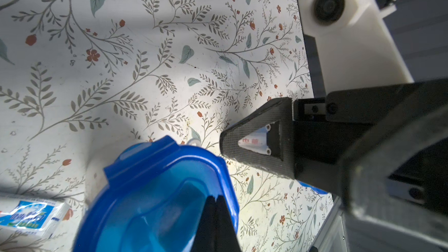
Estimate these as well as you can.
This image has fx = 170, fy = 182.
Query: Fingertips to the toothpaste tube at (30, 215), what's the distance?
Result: Around 17.2 cm to the toothpaste tube at (30, 215).
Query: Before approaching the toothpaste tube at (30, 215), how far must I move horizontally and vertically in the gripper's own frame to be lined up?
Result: The gripper should go 15.9 cm to the left and 5.9 cm down.
